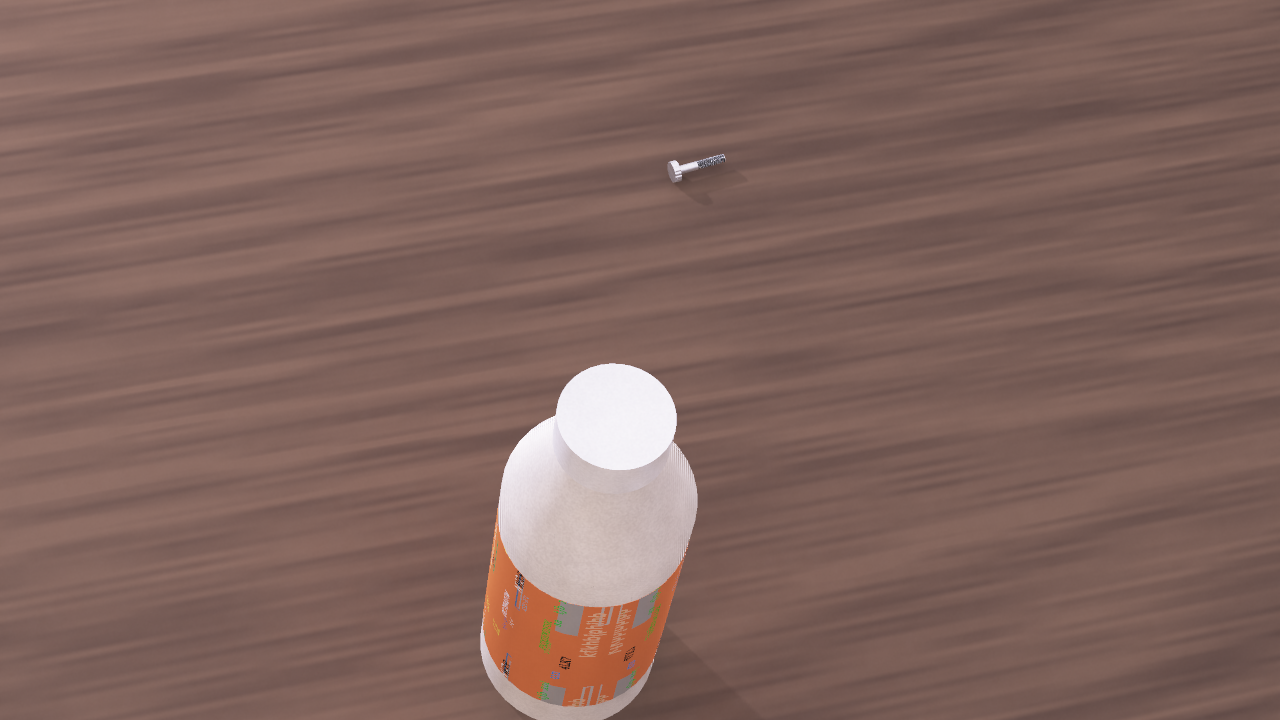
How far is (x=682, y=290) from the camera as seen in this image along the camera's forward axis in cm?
80.7

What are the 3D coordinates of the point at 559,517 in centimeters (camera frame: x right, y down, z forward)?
(-2.0, 4.0, 63.4)

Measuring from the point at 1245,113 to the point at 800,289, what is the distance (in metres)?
0.18

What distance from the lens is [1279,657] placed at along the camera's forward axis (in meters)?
0.77

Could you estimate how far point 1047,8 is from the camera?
881 mm

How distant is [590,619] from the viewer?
0.66m

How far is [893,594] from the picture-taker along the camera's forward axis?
2.497 feet

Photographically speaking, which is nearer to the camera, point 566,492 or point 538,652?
point 566,492

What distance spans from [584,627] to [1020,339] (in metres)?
0.22

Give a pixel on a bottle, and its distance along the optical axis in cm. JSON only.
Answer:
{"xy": [588, 548], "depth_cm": 63.6}

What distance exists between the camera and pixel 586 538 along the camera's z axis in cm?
63.4

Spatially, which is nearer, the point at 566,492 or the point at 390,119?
the point at 566,492

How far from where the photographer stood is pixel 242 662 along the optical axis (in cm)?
72.7

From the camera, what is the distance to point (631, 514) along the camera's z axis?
24.84 inches

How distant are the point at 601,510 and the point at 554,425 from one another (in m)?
0.03

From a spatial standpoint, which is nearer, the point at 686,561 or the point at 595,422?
the point at 595,422

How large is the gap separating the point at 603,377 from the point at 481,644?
0.462 feet

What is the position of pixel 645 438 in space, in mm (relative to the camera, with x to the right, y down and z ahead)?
(1, 19, 616)
